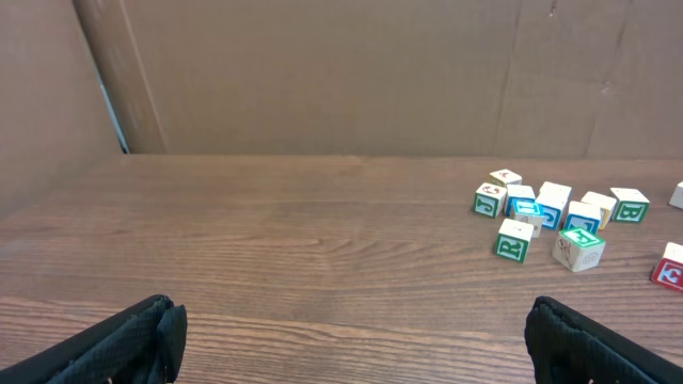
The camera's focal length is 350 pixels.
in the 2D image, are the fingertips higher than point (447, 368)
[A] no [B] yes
[B]

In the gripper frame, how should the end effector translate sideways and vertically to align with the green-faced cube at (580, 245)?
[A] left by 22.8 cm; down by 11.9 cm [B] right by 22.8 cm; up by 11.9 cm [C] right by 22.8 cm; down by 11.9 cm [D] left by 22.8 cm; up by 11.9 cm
[C]

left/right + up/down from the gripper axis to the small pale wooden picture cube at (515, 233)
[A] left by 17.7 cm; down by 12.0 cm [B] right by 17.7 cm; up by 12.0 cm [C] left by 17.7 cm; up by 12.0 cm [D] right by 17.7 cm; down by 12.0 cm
[D]

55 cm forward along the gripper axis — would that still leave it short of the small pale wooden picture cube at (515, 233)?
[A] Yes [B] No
[B]

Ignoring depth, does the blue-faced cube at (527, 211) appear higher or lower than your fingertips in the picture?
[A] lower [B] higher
[B]

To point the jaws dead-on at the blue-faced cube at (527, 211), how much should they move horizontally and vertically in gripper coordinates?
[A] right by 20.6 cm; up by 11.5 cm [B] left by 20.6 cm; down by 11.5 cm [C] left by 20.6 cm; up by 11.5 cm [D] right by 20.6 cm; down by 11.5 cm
[D]

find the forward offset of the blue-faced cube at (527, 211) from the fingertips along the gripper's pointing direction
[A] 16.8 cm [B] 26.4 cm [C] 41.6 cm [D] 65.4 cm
[B]

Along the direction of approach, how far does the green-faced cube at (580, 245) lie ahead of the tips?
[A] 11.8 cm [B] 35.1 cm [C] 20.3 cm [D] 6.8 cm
[C]

